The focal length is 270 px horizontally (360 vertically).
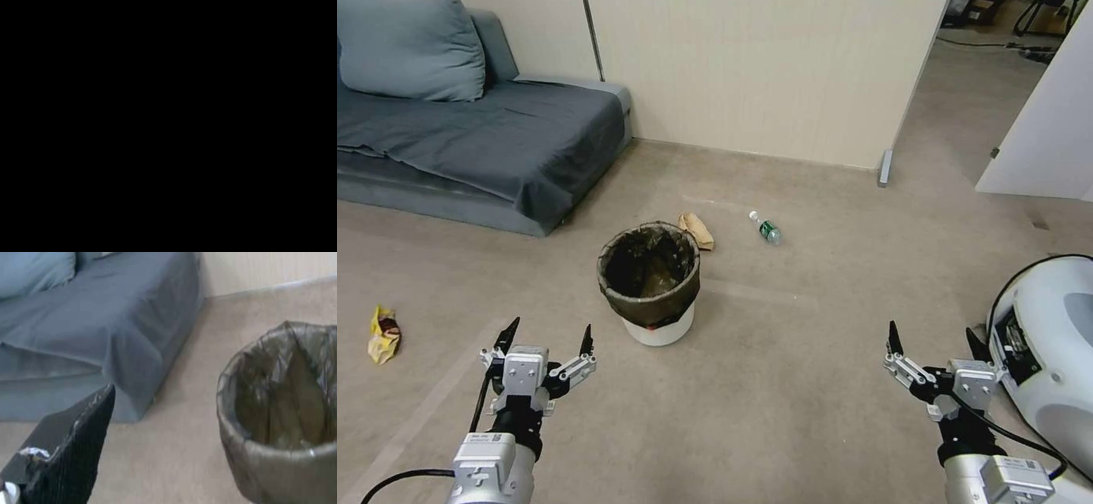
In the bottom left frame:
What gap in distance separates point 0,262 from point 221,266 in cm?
111.9

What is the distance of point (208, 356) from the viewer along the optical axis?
1.085 meters

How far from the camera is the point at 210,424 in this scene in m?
0.816

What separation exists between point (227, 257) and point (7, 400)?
3.657 ft

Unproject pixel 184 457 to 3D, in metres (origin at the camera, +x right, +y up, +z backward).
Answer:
(0.049, -0.169, -0.761)

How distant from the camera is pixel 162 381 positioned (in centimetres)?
105.3

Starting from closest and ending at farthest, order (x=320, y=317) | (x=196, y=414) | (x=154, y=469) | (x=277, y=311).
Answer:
(x=154, y=469)
(x=196, y=414)
(x=320, y=317)
(x=277, y=311)

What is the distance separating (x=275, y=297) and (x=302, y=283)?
0.467 ft

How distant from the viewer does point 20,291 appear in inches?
56.67

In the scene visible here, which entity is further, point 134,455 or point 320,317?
point 320,317

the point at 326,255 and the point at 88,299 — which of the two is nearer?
the point at 88,299

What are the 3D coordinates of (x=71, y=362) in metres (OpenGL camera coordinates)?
(-0.305, 0.035, -0.910)

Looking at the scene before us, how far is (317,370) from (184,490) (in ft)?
1.253

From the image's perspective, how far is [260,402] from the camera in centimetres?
54.0

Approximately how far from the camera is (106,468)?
850 mm

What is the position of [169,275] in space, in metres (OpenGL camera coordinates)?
(0.010, 0.292, -1.063)

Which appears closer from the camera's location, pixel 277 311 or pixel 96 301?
pixel 96 301

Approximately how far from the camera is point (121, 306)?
85.5 centimetres

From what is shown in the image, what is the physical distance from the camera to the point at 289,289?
123.6 centimetres

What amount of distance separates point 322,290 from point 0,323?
1337 mm

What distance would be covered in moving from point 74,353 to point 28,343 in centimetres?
17.5

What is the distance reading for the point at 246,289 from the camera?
1393 mm

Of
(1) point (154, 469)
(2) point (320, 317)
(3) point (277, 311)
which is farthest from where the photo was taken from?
(3) point (277, 311)
